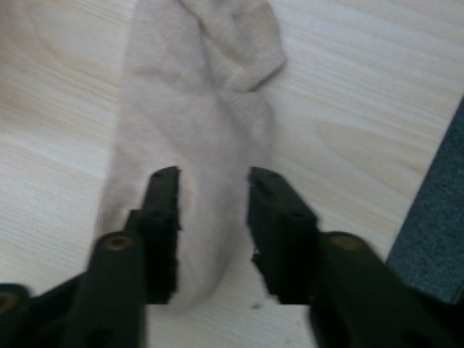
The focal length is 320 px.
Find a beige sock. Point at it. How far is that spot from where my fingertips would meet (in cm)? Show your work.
Where the fingertips would meet: pixel (211, 192), depth ~ 11.2 cm
Beige sock: pixel (205, 52), depth ~ 15.2 cm
Forward = object depth - fingertip depth = 15.2 - 11.2 = 4.0 cm
Right of the fingertips ~ 0.0 cm
Down from the fingertips ~ -6.5 cm
Straight-line distance = sqrt(forward**2 + right**2 + down**2) = sqrt(4.0**2 + 0.0**2 + (-6.5)**2) = 7.6 cm
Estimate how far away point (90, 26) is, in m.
0.158
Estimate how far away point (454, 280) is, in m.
0.794
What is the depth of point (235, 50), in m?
0.153
